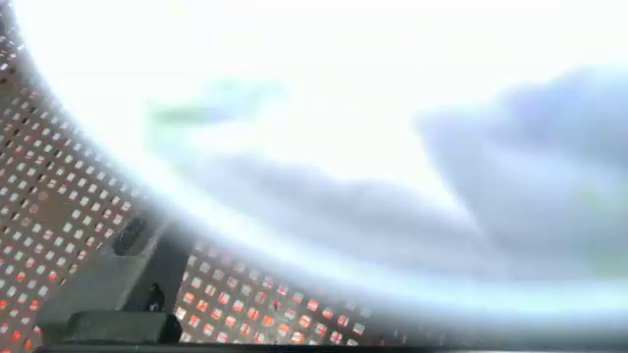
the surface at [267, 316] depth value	24.4 centimeters.
